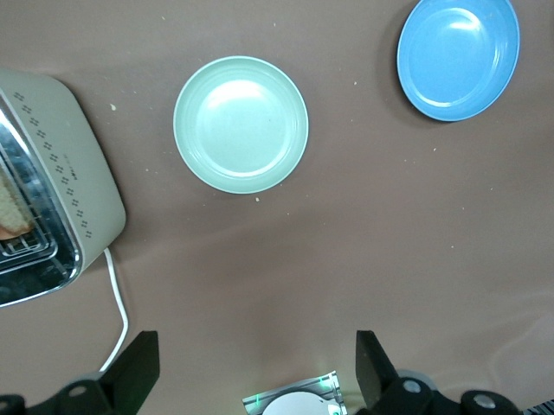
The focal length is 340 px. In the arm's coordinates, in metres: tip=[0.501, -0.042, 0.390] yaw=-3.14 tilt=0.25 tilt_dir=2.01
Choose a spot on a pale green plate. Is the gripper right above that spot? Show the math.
Pale green plate: pixel (241, 114)
Where the gripper would land: (246, 175)
Offset right in the image ≈ -0.003 m
Offset up in the image ≈ 0.094 m
Image right, in the arm's axes = (cos(yaw), sin(yaw)) = (cos(-3.14), sin(-3.14)) = (-1.000, -0.002)
Image up, in the arm's axes = (-sin(yaw), cos(yaw)) = (0.002, -1.000)
Move = offset right * image right + offset up * image up = -0.003 * (-1.000, -0.002) + 0.094 * (0.002, -1.000) = (0.003, -0.094) m
Target = tip + move = (0.501, -0.042) + (0.003, -0.094) = (0.504, -0.136) m
Length of the move = sqrt(0.003^2 + (-0.094)^2) = 0.094 m
Lined up (within 0.02 m)? 0.094 >= 0.02, so no
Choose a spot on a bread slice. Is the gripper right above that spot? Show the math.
Bread slice: pixel (16, 220)
Where the gripper would land: (246, 175)
Offset right in the image ≈ -0.229 m
Offset up in the image ≈ 0.004 m
Image right, in the arm's axes = (cos(yaw), sin(yaw)) = (cos(-3.14), sin(-3.14)) = (-1.000, -0.002)
Image up, in the arm's axes = (-sin(yaw), cos(yaw)) = (0.002, -1.000)
Move = offset right * image right + offset up * image up = -0.229 * (-1.000, -0.002) + 0.004 * (0.002, -1.000) = (0.229, -0.004) m
Target = tip + move = (0.501, -0.042) + (0.229, -0.004) = (0.730, -0.046) m
Length of the move = sqrt(0.229^2 + (-0.004)^2) = 0.229 m
Lined up (within 0.02 m)? 0.229 >= 0.02, so no
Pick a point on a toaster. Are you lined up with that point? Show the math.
Toaster: pixel (54, 169)
Where the gripper would land: (246, 175)
Offset right in the image ≈ -0.206 m
Offset up in the image ≈ 0.047 m
Image right, in the arm's axes = (cos(yaw), sin(yaw)) = (cos(-3.14), sin(-3.14)) = (-1.000, -0.002)
Image up, in the arm's axes = (-sin(yaw), cos(yaw)) = (0.002, -1.000)
Move = offset right * image right + offset up * image up = -0.206 * (-1.000, -0.002) + 0.047 * (0.002, -1.000) = (0.206, -0.047) m
Target = tip + move = (0.501, -0.042) + (0.206, -0.047) = (0.707, -0.089) m
Length of the move = sqrt(0.206^2 + (-0.047)^2) = 0.211 m
Lined up (within 0.02 m)? 0.211 >= 0.02, so no
